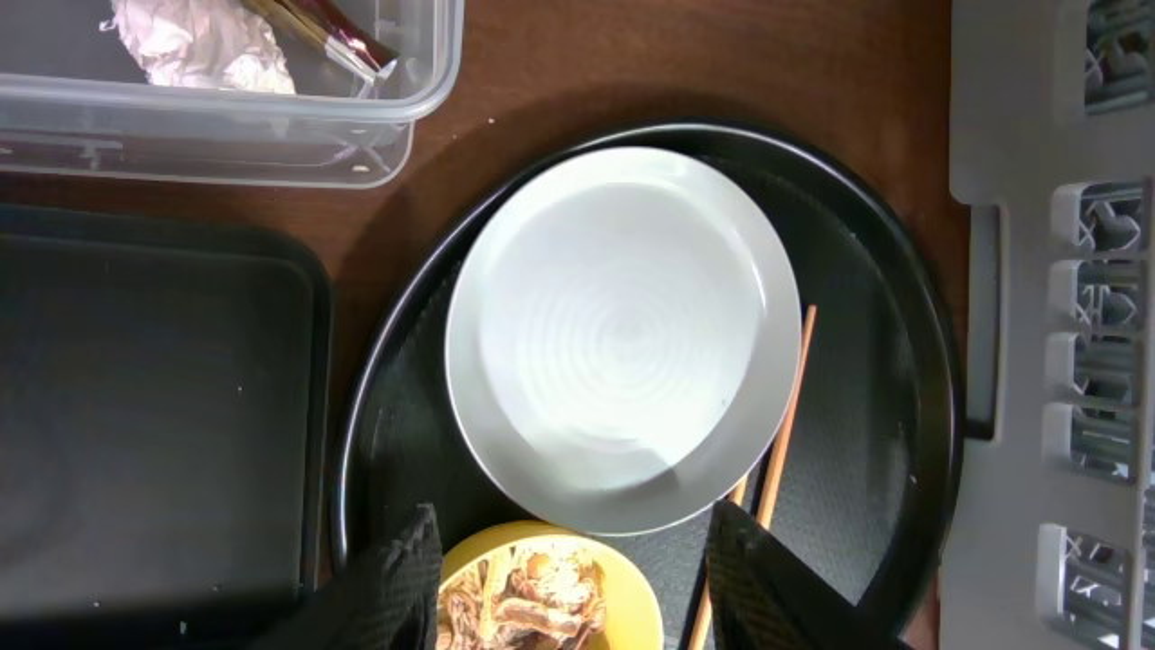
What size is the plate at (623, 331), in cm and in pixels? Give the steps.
Real size: about 19.0 cm
Opposite edges: (623, 148), (623, 533)
Size in the image = 533 - 148 = 385 px
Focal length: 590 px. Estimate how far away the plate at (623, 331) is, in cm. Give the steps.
Distance from the camera = focal length * real size / size in the image = 590 * 19.0 / 385 = 29.1 cm
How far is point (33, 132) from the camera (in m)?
0.21
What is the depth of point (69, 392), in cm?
22.5
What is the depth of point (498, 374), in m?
0.28
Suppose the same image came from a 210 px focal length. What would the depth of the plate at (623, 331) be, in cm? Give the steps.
Distance from the camera = focal length * real size / size in the image = 210 * 19.0 / 385 = 10.4 cm
